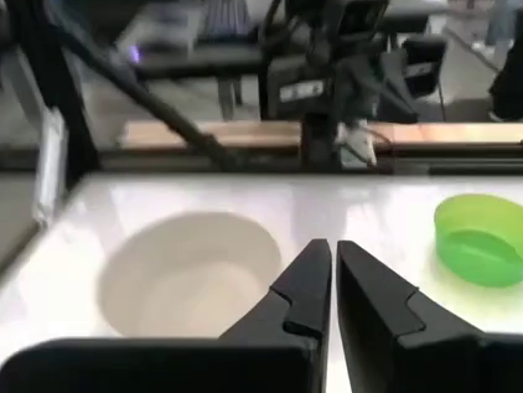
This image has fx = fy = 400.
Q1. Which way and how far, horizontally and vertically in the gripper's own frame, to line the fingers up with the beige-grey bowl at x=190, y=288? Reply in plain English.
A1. It's 0.110 m to the left and 0.182 m down in the gripper's frame.

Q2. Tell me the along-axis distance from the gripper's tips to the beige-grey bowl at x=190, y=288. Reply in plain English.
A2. Roughly 0.250 m.

